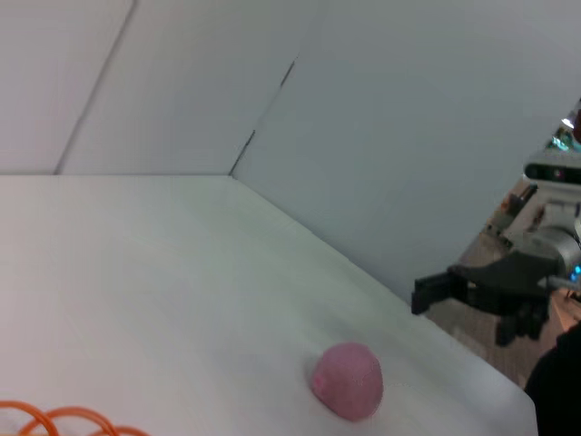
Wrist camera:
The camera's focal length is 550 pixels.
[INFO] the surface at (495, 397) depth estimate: 28.2 inches.
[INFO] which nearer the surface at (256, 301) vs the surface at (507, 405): The surface at (256, 301).
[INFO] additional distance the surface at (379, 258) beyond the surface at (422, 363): 7.8 inches.
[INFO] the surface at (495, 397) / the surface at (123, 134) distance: 22.3 inches.
